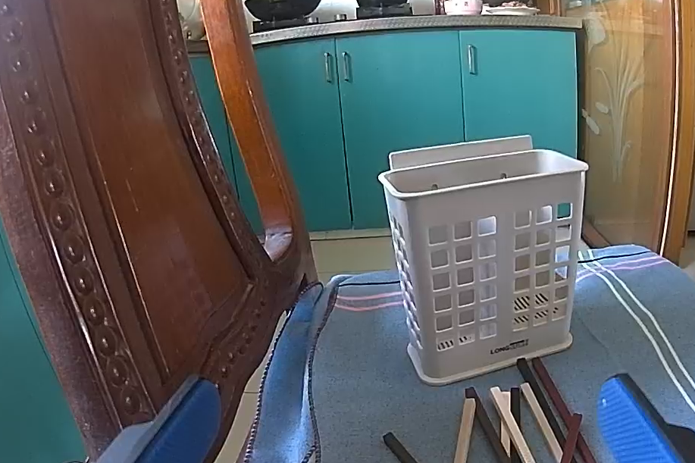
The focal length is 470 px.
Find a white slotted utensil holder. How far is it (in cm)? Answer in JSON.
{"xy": [488, 265], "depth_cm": 32.2}
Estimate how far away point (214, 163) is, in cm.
28.6
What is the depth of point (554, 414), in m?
0.303
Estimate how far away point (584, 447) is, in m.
0.267
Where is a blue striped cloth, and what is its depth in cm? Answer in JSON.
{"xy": [693, 360], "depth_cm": 32.3}
